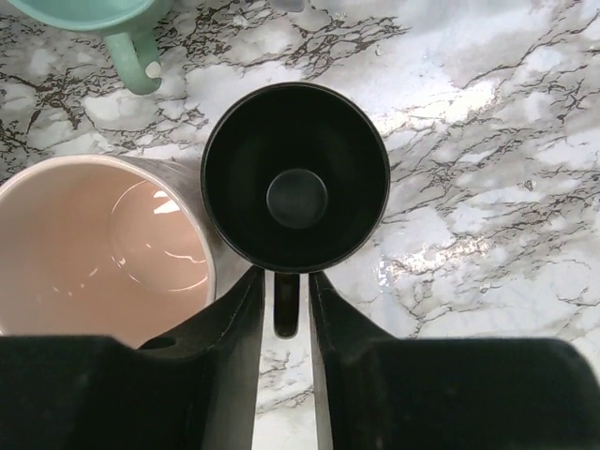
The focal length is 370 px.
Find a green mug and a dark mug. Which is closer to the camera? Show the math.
Green mug: at (126, 22), depth: about 14.6 cm
Dark mug: at (294, 175), depth: about 18.5 cm
Depths: 14.6 < 18.5
Closer: green mug
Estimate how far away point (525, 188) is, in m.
0.222
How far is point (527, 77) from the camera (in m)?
0.210
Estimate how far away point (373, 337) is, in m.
0.079
